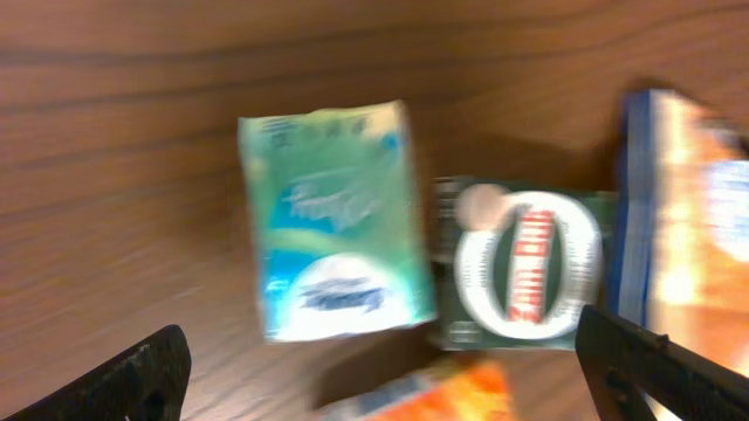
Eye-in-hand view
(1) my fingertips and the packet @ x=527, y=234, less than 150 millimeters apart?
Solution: Yep.
